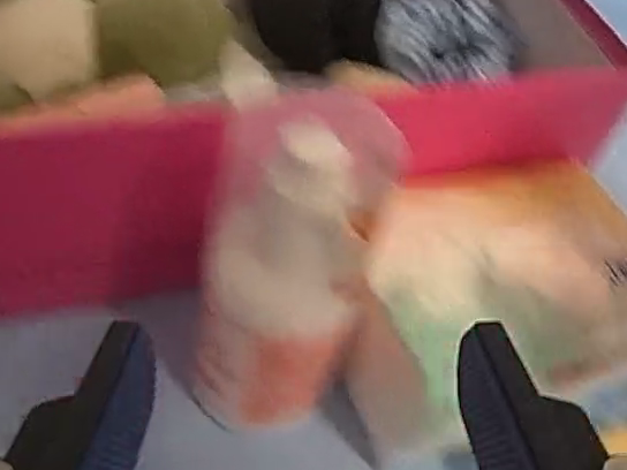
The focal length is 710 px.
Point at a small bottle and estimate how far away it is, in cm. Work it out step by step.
Position in the image: (284, 266)
Edge pixels: (211, 242), (361, 281)
Span in the image = sqrt((361 - 211)^2 + (281 - 242)^2) = 155 px
True span: about 4.1 cm
Distance = focal length * true span / span in the image = 710 * 4.1 / 155 = 18.8 cm
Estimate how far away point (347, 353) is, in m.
0.236
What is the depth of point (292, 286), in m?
0.181
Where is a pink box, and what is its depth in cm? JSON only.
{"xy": [85, 210], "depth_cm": 21.0}
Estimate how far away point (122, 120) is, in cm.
18.9
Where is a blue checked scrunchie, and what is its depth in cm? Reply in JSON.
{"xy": [450, 32], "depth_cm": 33.7}
